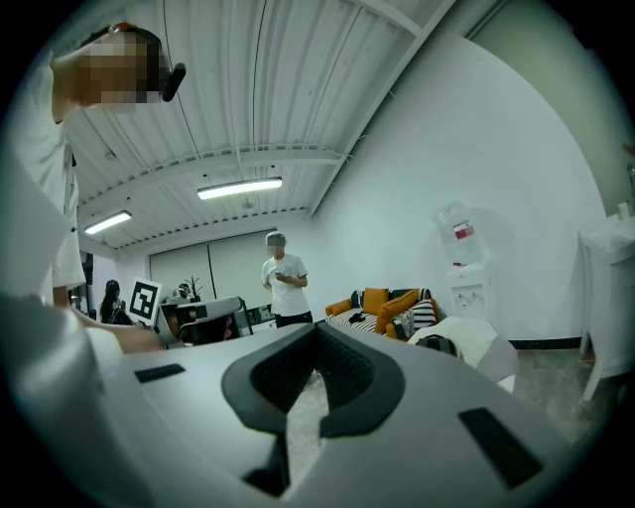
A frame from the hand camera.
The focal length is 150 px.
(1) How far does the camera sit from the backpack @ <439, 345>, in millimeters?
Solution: It's about 726mm away.
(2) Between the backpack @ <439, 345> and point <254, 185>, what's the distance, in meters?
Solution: They're about 2.501m apart.
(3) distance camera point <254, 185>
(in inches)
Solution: Approximately 71.5in.
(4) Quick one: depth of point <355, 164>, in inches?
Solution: It's 81.2in away.
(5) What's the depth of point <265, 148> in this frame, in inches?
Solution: About 66.8in from the camera.
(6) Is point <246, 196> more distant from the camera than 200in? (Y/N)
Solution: N.
